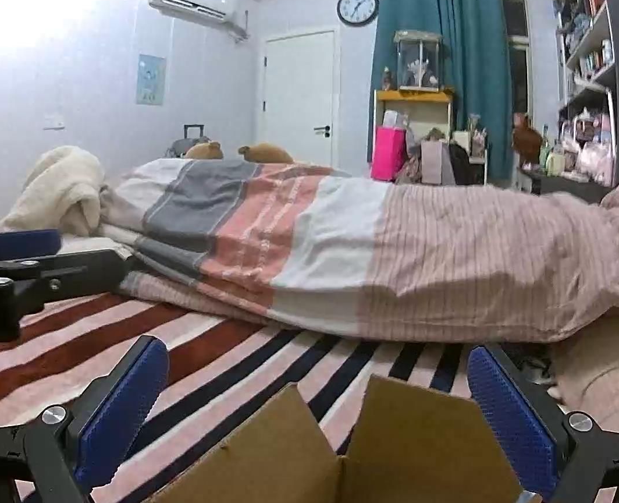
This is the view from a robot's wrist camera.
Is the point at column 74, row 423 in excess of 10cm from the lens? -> No
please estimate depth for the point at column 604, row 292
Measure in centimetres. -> 33.9cm
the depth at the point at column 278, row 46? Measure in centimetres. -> 319.8cm
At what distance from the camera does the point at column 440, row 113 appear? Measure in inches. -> 100.1in
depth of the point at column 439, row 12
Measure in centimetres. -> 232.6cm
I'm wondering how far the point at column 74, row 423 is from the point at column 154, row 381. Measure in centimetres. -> 3.6cm
